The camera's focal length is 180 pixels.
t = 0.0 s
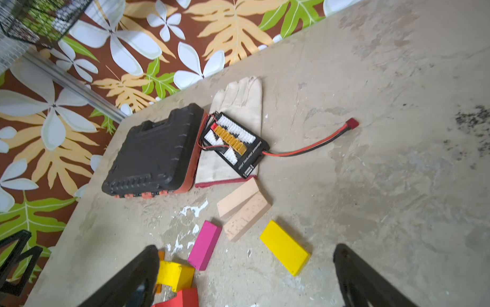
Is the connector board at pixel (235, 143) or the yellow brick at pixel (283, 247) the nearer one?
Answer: the yellow brick
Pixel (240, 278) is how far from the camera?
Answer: roughly 239 millimeters
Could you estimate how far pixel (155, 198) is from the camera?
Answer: roughly 408 millimeters
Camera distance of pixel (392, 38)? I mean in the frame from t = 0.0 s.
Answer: roughly 294 millimeters
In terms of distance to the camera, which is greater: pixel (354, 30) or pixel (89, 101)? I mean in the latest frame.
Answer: pixel (89, 101)
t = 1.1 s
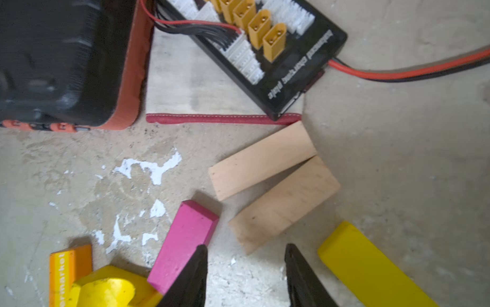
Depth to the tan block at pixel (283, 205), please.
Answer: roughly 119 millimeters
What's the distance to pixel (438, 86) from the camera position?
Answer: roughly 121 millimeters
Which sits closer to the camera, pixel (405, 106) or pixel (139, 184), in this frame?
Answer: pixel (405, 106)
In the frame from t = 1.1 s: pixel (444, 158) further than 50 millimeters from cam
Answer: yes
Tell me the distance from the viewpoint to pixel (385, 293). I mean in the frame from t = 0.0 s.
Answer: roughly 64 millimeters
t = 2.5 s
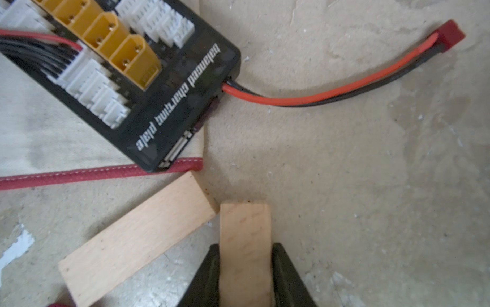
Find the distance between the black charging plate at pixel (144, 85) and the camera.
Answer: roughly 83 millimeters
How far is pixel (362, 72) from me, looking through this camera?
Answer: roughly 108 millimeters
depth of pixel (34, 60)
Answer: roughly 77 millimeters
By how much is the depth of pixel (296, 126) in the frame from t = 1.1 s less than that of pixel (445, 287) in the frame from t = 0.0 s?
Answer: 29 millimeters
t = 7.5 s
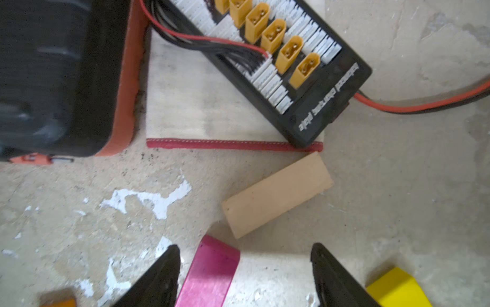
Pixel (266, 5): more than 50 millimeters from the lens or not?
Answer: yes
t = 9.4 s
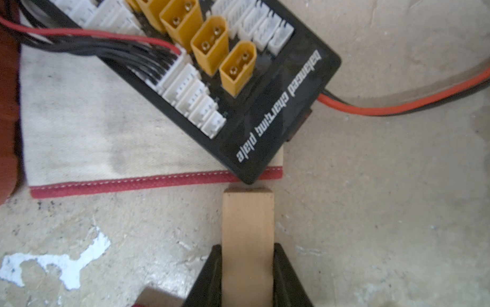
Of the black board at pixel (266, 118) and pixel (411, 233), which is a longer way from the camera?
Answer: pixel (411, 233)
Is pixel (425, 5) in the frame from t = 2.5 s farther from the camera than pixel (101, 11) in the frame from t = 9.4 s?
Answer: yes
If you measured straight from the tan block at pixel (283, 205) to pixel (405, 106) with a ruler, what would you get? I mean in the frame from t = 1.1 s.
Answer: roughly 105 millimeters
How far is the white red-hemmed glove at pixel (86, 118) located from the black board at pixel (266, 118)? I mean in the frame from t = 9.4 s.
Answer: roughly 91 millimeters
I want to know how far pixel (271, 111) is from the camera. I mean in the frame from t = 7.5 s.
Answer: roughly 116 millimeters
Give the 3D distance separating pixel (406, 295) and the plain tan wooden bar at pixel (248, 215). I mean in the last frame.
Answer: roughly 99 millimeters
